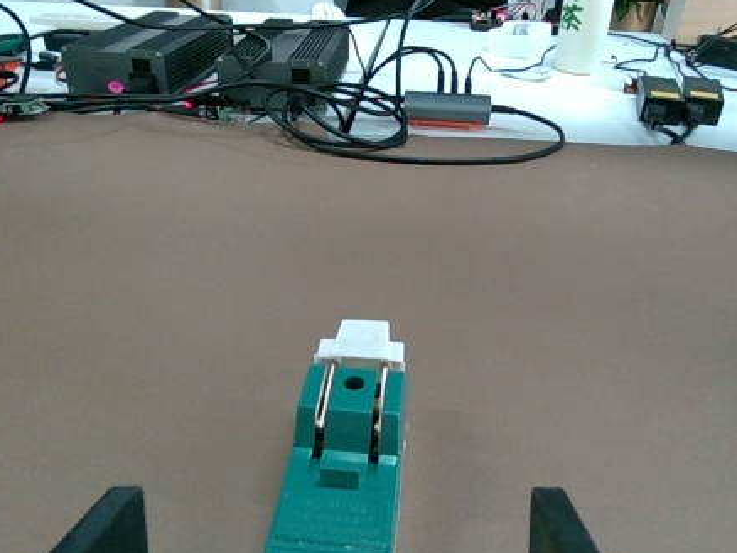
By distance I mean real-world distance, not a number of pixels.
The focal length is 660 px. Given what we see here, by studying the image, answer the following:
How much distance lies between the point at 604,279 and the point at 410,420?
194 millimetres

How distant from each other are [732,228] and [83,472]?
48.1 cm

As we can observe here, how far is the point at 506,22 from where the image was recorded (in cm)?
111.2

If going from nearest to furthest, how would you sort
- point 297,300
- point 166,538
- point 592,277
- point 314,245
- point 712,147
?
point 166,538, point 297,300, point 592,277, point 314,245, point 712,147

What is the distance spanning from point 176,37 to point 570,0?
540 mm

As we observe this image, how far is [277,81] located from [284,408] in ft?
1.57

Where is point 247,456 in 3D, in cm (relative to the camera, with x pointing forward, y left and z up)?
(29.7, 5.5, -8.1)

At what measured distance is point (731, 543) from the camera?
0.844ft

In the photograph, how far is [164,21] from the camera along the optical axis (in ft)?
2.93

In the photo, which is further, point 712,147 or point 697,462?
point 712,147

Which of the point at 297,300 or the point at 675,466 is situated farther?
the point at 297,300

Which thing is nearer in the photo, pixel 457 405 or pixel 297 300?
pixel 457 405

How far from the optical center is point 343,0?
1.77 m

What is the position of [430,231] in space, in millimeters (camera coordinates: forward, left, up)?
(488, -47, 33)

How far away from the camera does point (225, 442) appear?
304mm

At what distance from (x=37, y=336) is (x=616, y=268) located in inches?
14.43

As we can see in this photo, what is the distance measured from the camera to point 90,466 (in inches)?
11.43

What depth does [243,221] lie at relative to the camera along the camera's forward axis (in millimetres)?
495

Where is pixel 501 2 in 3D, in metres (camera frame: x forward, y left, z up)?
(1.683, -0.346, 0.709)

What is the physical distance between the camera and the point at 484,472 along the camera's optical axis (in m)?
0.29

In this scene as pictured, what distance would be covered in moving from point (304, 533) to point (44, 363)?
7.89 inches

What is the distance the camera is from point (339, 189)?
0.55 metres

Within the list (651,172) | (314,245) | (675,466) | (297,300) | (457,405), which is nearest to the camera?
(675,466)
